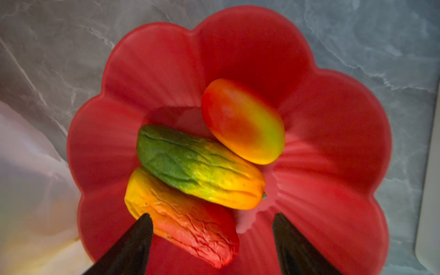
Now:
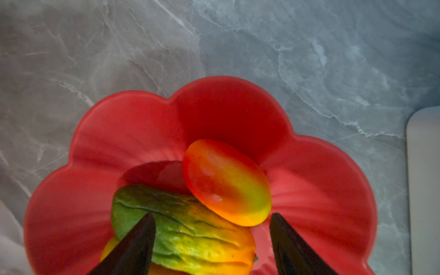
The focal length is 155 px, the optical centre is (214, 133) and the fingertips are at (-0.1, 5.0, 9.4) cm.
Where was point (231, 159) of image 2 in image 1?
[249, 94]
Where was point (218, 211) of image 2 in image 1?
[233, 147]
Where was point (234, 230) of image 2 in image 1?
[247, 166]
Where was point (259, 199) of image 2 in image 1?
[272, 135]
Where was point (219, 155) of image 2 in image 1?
[238, 89]
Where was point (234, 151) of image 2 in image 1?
[252, 91]
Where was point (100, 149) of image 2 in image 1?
[127, 83]
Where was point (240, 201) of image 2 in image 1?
[254, 137]
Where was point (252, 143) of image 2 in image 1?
[271, 85]
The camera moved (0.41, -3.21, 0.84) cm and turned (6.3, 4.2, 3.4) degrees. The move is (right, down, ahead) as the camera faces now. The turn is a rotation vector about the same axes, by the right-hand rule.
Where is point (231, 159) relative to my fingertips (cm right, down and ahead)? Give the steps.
Match in image 1: (249, 94)
Lens distortion: small, but non-square pixels can throw off triangulation
Depth by eye ~ 11.2 cm
Right of the camera = (x - centre x) * depth / focal length = (231 - 214) * 11.2 / 155 = 1.2 cm
Down from the camera = (y - centre y) * depth / focal length = (159 - 133) * 11.2 / 155 = 1.9 cm
From the fingertips = (right, down, depth) - fingertips = (1.2, 1.9, 11.2) - (-0.1, 5.0, 9.4) = (1.3, -3.1, 1.8) cm
Between the fingers? no
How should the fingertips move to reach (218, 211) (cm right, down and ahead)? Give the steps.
Match in image 1: (233, 147)
Lens distortion: small, but non-square pixels can throw off triangulation
Depth by eye ~ 11.2 cm
Right of the camera ~ 0.3 cm
Down from the camera ~ 5.3 cm
From the fingertips = (right, down, depth) - fingertips = (0.3, 5.3, 11.2) - (-0.1, 5.0, 9.4) = (0.4, 0.3, 1.8) cm
Between the fingers? maybe
